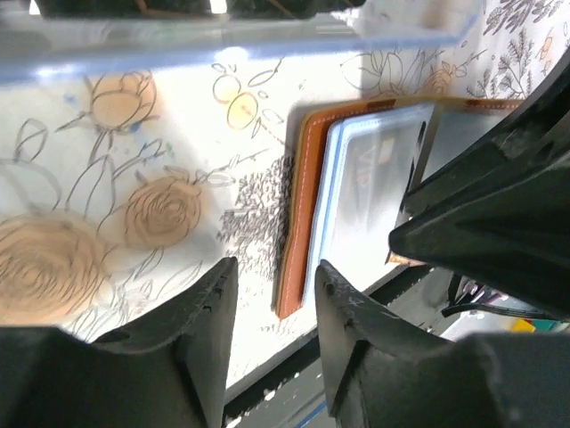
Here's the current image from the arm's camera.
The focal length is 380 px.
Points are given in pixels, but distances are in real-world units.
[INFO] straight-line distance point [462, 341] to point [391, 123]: 14 cm.
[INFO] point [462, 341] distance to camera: 4 cm.
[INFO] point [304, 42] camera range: 13 cm.
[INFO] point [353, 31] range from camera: 14 cm.
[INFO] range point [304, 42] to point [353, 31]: 2 cm.
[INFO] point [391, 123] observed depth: 17 cm.
